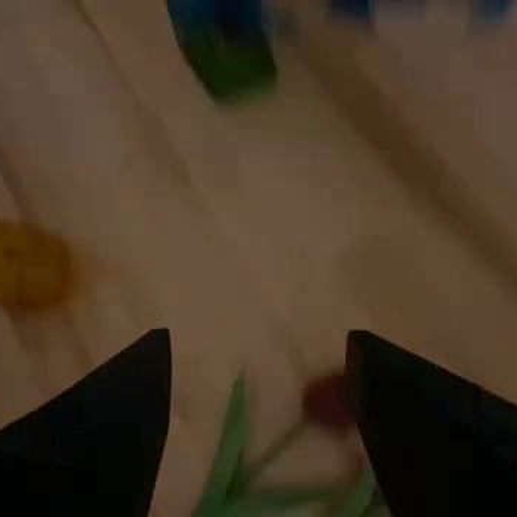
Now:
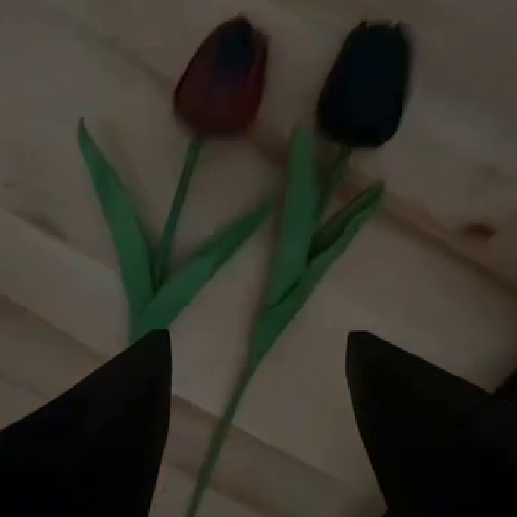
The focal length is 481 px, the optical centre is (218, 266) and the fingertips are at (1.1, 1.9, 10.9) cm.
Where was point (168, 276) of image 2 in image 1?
[239, 497]
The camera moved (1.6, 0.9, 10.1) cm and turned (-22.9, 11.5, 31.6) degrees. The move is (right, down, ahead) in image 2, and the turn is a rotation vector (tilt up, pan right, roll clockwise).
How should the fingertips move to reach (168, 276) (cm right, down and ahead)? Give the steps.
In image 1: (239, 497)
Lens distortion: small
Without the rotation = (239, 497) rotated by (22.9, -11.5, -31.6) degrees = (206, 282)
Disparity in x = 206 − 168 = 38 px
Pixels from centre = 206 − 218 = -12 px
Depth = (focal length × move right − pixels from centre × move ahead) ÷ disparity = (481 × 1.6 − (-12) × 10.1) ÷ 38 = (769.6 − (-121.2)) ÷ 38 = 890.8 ÷ 38 = 23.4 cm
Right of the camera = (x − centre x) × depth ÷ focal length = (168 − 218) × 23.4 ÷ 481 = -2.4 cm
Down from the camera = (y − centre y) × depth ÷ focal length = (276 − 266) × 23.4 ÷ 481 = 0.5 cm
From the fingertips = (right, down, depth) − fingertips = (-2.4, 0.5, 23.4) − (1.1, 1.9, 10.9) = (-3.5, -1.4, 12.5) cm
Is that point where the fingertips would close? no
